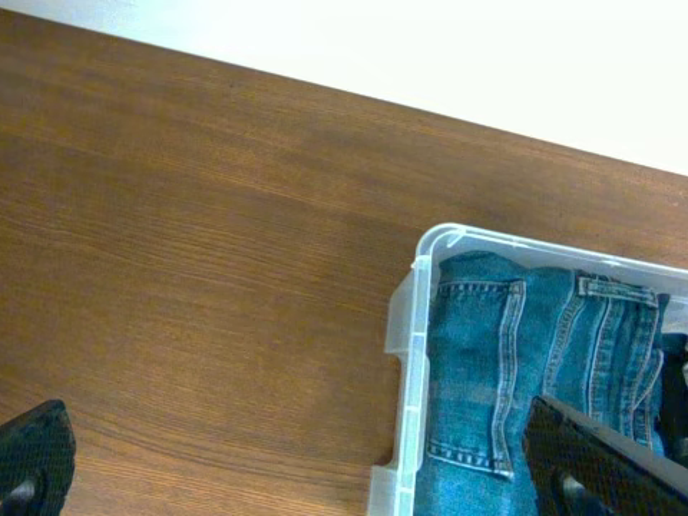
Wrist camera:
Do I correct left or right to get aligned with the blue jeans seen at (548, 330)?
right

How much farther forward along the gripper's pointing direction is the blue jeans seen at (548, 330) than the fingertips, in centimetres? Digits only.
22.4

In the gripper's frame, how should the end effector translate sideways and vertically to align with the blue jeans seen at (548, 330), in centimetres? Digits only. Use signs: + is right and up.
[18.8, -13.2]

